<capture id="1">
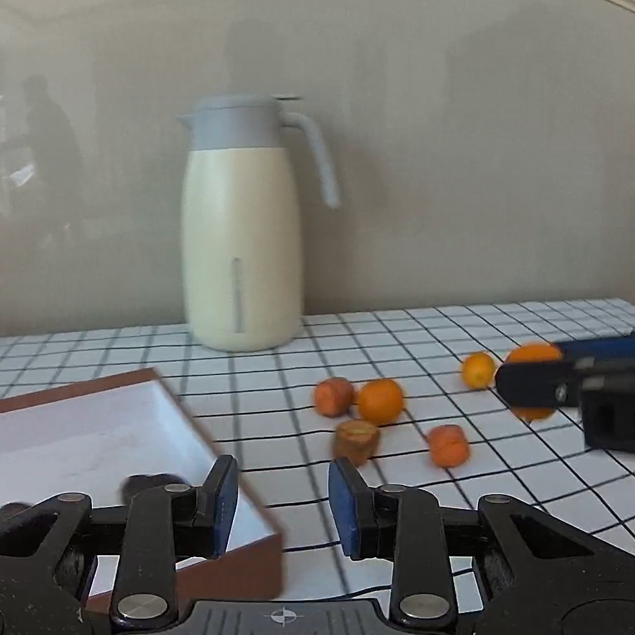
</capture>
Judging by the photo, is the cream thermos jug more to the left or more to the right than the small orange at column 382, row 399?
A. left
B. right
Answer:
A.
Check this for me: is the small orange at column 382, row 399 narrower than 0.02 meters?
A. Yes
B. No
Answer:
B.
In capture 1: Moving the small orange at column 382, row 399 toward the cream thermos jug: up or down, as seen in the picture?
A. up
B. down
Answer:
A.
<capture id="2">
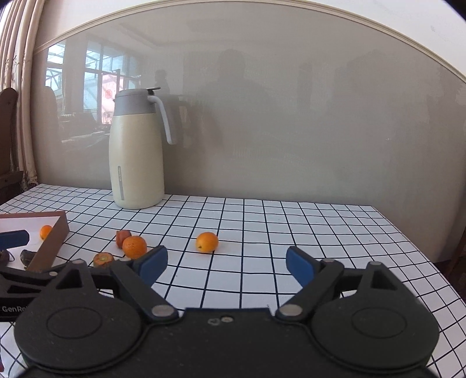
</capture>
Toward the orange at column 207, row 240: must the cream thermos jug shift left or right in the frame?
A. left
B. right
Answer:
B.
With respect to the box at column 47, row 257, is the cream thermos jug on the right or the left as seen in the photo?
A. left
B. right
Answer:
B.
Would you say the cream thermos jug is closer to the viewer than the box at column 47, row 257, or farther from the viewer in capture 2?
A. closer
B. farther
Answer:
B.
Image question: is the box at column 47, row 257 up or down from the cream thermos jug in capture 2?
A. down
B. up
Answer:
A.
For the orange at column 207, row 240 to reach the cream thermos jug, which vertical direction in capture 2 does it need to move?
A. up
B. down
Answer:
A.
